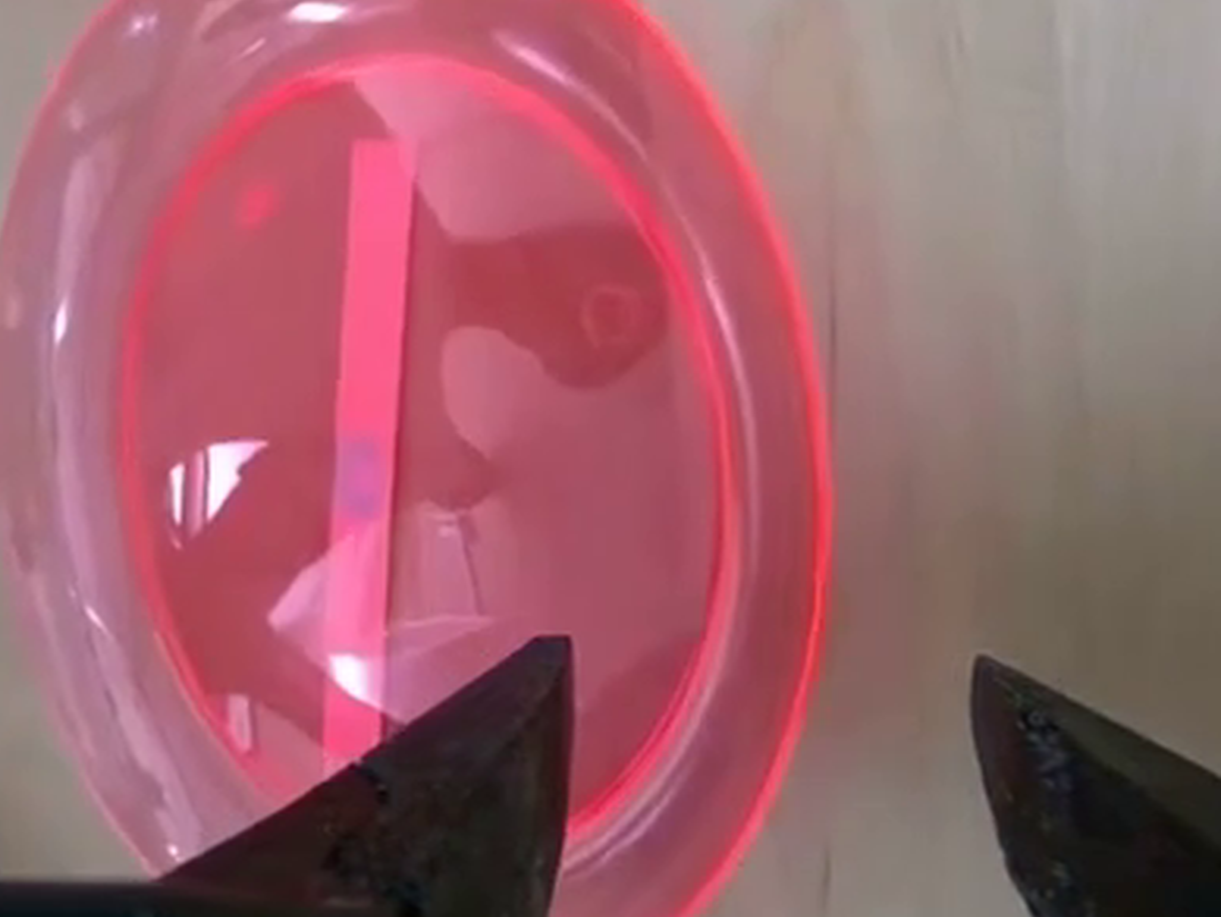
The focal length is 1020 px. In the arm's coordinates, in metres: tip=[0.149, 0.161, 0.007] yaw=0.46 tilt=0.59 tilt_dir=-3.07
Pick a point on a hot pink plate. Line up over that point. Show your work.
Hot pink plate: at (406, 428)
Where the gripper would land: (813, 641)
Gap right in the picture ≈ -0.064 m
Gap up in the picture ≈ 0.023 m
Picture right, in the arm's axes = (cos(yaw), sin(yaw)) = (cos(0.46), sin(0.46)) = (0.896, 0.444)
Picture up, in the arm's axes = (-sin(yaw), cos(yaw)) = (-0.444, 0.896)
Move = gap right × picture right + gap up × picture up = -0.064 × (0.896, 0.444) + 0.023 × (-0.444, 0.896) = (-0.068, -0.008) m
Goal = tip + move = (0.149, 0.161) + (-0.068, -0.008) = (0.081, 0.153) m
Length of the move = √((-0.068)² + (-0.008)²) = 0.068 m
Lined up to begin with (within 0.02 m)? 0.068 ≥ 0.02, so no
